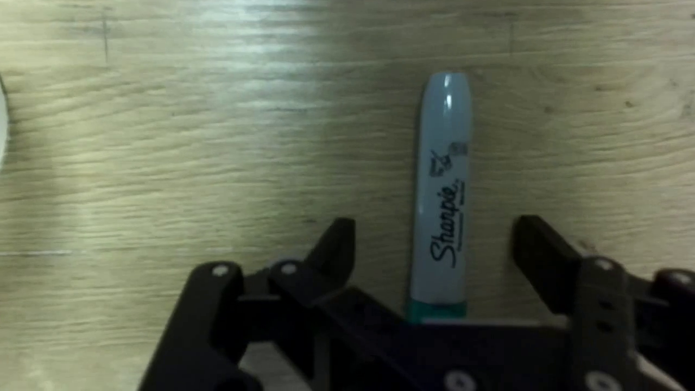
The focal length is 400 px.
- What's the camera's distance to the marker @ 443,216, in inches? Format: JSON
- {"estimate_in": 6.0}
- Depth reading at the surface at 192,178, in inches? Format: JSON
- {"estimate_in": 6.0}
- Distance of the surface at 482,81 from the lens, in inches? Format: JSON
- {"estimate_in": 6.3}
